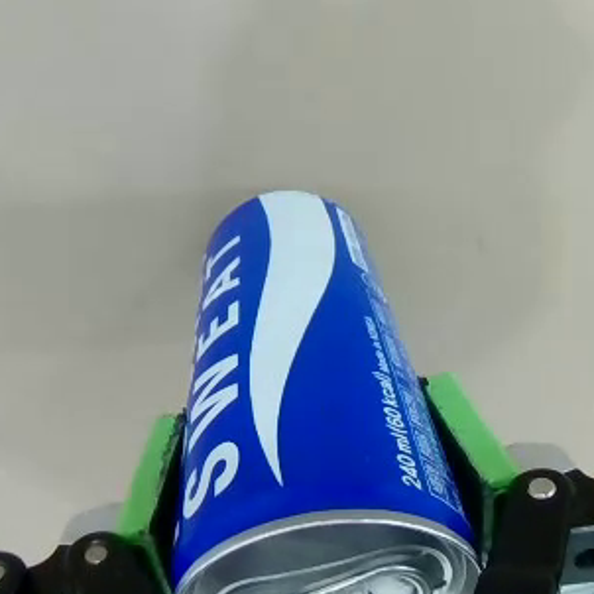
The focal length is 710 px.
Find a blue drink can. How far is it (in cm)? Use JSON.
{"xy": [325, 532], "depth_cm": 9.7}
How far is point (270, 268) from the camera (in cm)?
17.4
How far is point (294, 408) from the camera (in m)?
0.123
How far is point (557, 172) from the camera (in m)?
0.216
